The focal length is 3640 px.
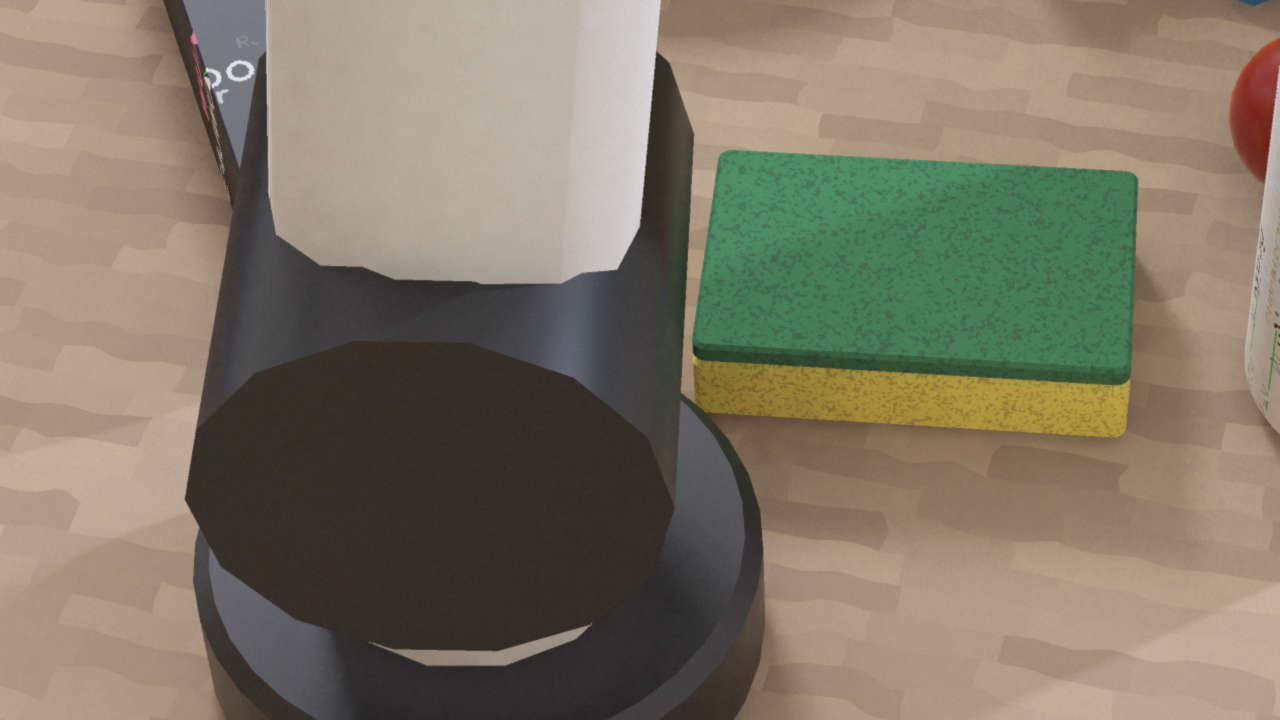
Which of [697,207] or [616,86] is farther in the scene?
[697,207]

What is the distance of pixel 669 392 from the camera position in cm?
72.7

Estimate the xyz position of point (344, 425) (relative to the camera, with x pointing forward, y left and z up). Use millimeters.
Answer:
(703, 57, -13)

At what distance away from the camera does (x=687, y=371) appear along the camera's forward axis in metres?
0.89

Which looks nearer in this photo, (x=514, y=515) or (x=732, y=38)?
(x=514, y=515)

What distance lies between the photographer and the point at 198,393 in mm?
888

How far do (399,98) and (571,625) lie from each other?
0.14m

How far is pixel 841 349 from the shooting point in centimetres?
85.5

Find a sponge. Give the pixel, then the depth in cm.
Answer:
(918, 293), 86.6 cm

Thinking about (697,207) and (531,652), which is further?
(697,207)

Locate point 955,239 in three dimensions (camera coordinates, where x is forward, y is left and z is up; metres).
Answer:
(0.877, -0.076, 0.029)

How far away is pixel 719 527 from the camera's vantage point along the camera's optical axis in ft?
2.65

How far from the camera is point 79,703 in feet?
2.71

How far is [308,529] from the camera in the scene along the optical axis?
72.7 cm

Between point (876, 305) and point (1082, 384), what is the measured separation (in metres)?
0.05

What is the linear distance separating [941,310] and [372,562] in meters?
0.19

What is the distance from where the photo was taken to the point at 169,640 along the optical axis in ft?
2.75

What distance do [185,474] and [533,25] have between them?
254 millimetres
